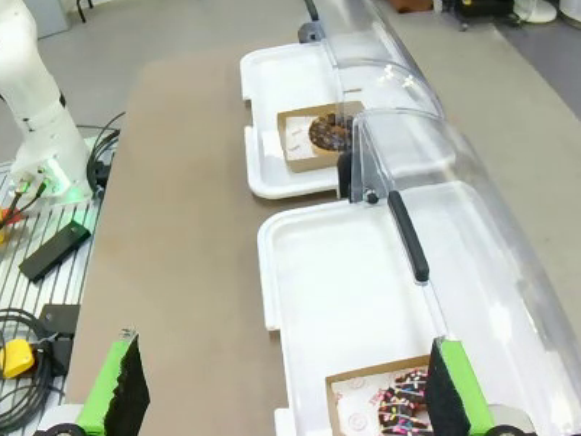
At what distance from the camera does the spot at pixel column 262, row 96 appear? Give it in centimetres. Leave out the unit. 94.4
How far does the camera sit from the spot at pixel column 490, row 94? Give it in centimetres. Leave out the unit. 237.8
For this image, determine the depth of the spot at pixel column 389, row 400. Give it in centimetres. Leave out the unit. 47.1
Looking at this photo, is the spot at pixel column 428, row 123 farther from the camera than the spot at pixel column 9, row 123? no
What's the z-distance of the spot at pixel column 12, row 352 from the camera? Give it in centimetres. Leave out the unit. 74.5
